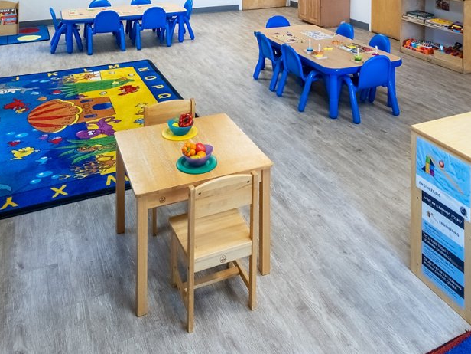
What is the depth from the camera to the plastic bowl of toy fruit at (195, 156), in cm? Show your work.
Opposite edges: (181, 150), (213, 150)
Real size across the view ~ 15.2 cm
Apparent size = 213 - 181 = 32 px
Focal length ~ 550 px
Distance from the camera = focal length * real size / apparent size = 550 * 15.2 / 32 = 261.2 cm
